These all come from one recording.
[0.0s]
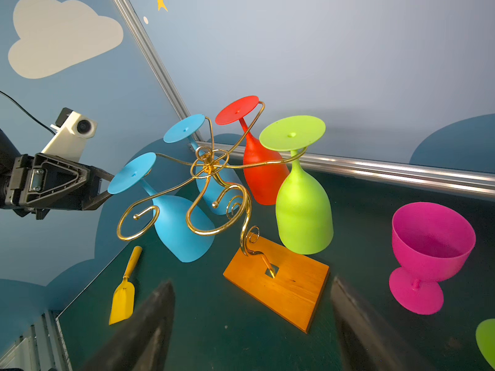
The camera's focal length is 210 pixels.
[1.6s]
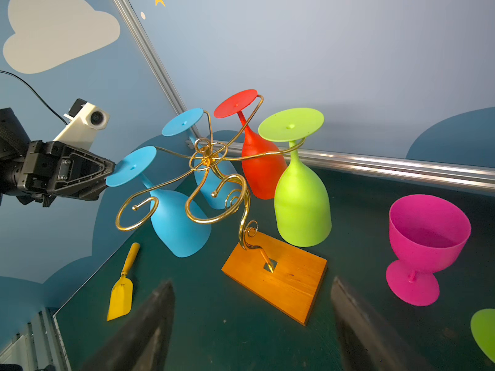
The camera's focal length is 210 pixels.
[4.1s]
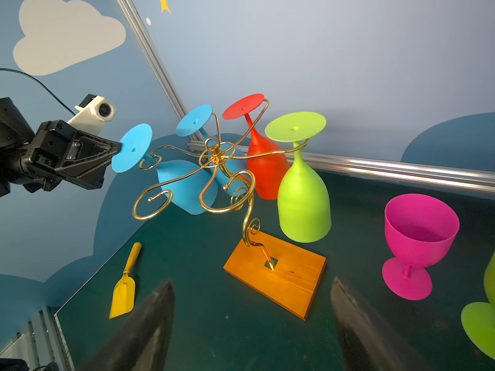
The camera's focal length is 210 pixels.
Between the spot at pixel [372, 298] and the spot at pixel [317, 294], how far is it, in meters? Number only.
0.099
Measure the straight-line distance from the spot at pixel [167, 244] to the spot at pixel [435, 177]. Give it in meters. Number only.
0.741
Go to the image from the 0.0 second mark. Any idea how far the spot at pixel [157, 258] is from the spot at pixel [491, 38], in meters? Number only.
0.850
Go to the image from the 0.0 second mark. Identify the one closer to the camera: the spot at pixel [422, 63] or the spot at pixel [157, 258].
spot at pixel [422, 63]
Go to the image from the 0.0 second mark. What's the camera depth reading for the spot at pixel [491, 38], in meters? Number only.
0.289
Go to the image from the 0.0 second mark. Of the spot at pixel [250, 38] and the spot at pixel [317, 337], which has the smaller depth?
spot at pixel [317, 337]
